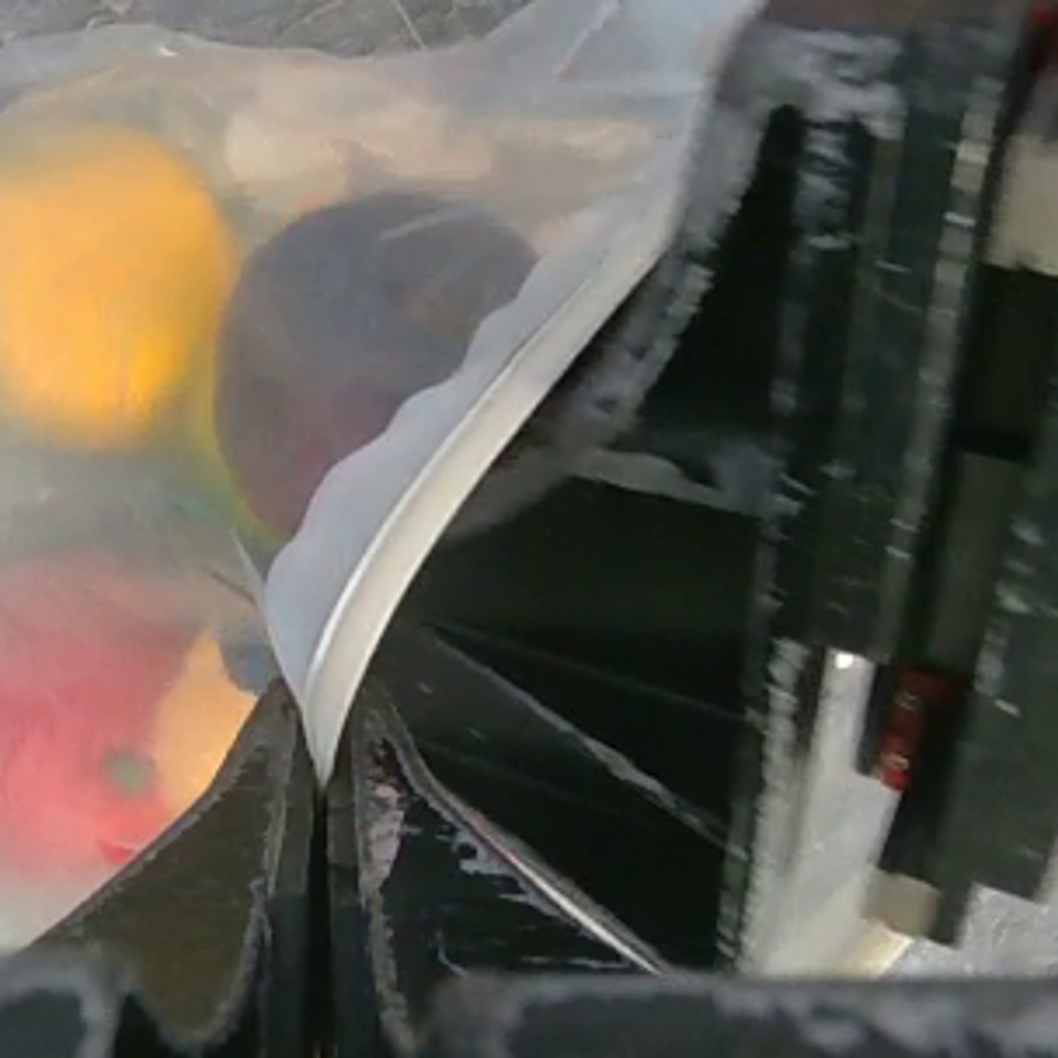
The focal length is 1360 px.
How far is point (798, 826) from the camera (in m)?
0.126
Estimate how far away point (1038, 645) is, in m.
0.107
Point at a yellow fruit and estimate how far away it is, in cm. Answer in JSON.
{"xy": [81, 259], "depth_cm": 34.7}
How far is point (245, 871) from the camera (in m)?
0.091
